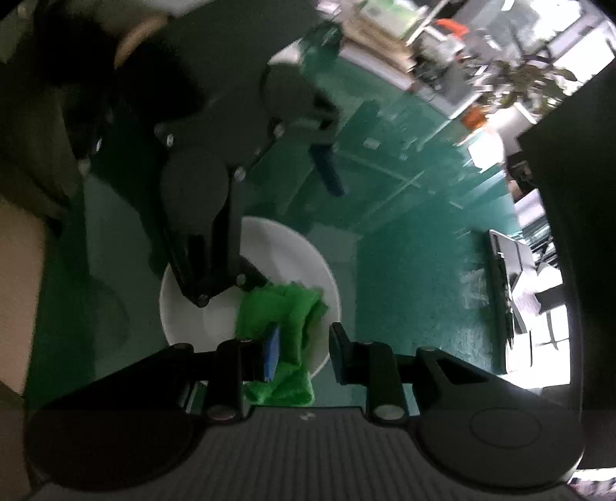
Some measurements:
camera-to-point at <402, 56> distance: 415 mm
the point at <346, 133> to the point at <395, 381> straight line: 352 mm
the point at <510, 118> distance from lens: 1158 mm
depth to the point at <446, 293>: 331 mm
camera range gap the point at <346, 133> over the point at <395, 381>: 286 mm
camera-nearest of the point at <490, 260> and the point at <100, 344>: The point at <100, 344>
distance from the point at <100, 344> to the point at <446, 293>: 374 mm
